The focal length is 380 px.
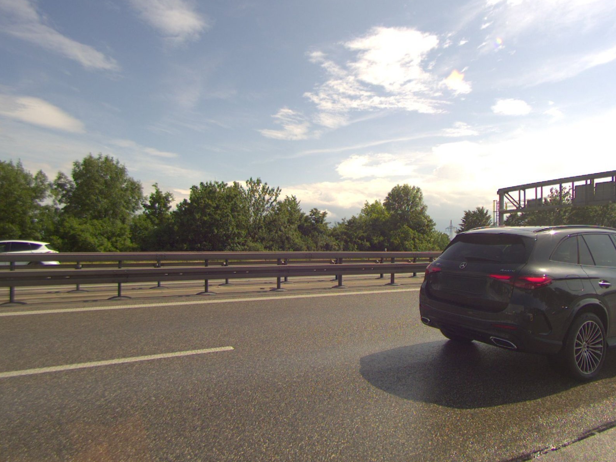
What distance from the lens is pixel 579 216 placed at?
189 feet

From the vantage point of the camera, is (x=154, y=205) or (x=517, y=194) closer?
(x=517, y=194)

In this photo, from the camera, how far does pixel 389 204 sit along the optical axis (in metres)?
46.9

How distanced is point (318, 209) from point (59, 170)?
966 inches

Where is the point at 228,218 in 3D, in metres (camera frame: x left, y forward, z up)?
(6.92, 33.73, 1.03)

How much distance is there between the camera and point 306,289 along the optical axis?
1010cm

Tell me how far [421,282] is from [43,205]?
1406 inches

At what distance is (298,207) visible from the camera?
176 ft

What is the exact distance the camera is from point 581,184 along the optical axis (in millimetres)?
38260

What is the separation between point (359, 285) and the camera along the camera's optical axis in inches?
436

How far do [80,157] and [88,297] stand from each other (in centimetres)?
3042

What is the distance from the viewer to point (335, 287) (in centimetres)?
1051

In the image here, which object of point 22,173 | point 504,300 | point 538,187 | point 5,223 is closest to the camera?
point 504,300

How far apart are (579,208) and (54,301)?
68.4m

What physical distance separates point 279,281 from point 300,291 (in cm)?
246

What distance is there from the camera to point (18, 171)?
2982 centimetres

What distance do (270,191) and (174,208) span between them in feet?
30.7

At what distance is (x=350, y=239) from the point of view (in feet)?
140

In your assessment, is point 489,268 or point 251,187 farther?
point 251,187

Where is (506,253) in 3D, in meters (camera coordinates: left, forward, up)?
(-2.05, 3.89, -0.23)

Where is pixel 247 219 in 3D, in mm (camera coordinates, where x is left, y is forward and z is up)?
(5500, 35643, 999)

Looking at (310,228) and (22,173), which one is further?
(310,228)

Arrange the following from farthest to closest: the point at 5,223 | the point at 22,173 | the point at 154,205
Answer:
the point at 154,205, the point at 22,173, the point at 5,223
